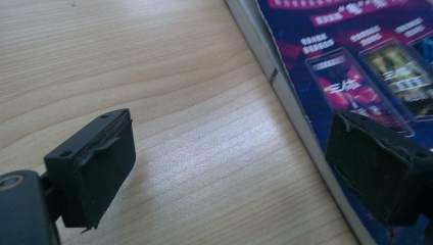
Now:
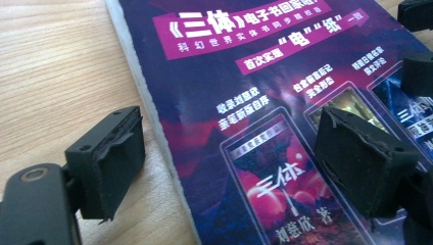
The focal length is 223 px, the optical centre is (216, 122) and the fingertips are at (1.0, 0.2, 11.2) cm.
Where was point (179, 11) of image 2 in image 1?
out of view
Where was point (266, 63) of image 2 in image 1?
[330, 21]
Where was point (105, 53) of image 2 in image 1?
[215, 7]
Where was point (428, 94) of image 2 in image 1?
out of view
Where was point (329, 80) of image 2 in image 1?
[378, 35]
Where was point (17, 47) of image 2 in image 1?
out of view
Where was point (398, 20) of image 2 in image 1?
out of view
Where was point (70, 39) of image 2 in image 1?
out of view
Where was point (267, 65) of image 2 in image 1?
[331, 23]
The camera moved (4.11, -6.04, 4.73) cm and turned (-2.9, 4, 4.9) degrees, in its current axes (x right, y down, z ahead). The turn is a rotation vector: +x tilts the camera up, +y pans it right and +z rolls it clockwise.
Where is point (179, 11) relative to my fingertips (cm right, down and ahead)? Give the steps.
In image 1: out of view, so can't triangulate
Estimated depth ≈ 11.7 cm
Right of the camera = (x − centre x) × depth / focal length = (179 − 216) × 11.7 / 223 = -1.9 cm
Down from the camera = (y − centre y) × depth / focal length = (11 − 122) × 11.7 / 223 = -5.8 cm
From the fingertips = (right, down, depth) − fingertips = (-1.9, -5.8, 11.7) − (1.0, 0.2, 11.2) = (-2.9, -6.0, 0.5) cm
If I closed now, would that point be between the fingertips? no
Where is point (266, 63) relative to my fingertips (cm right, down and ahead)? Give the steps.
In image 1: (330, 21)
Lens distortion: small
With the camera's turn undone = (330, 21) rotated by (2.9, -4, -4.9) degrees = (304, 2)
Disparity in y = 2 − 63 = -61 px
Pixels from centre = 2 − 122 = -120 px
Depth = (focal length × move down − pixels from centre × move ahead) / disparity = (223 × (-6.04) − (-120) × 4.73) / (-61) = (-1346.92 − (-567.6)) / (-61) = -779.32 / (-61) = 12.8 cm
Right of the camera = (x − centre x) × depth / focal length = (266 − 216) × 12.8 / 223 = 2.9 cm
Down from the camera = (y − centre y) × depth / focal length = (63 − 122) × 12.8 / 223 = -3.4 cm
From the fingertips = (right, down, depth) − fingertips = (2.9, -3.4, 12.8) − (1.0, 0.2, 11.2) = (1.9, -3.6, 1.6) cm
If I closed now, would that point be between the fingertips? no
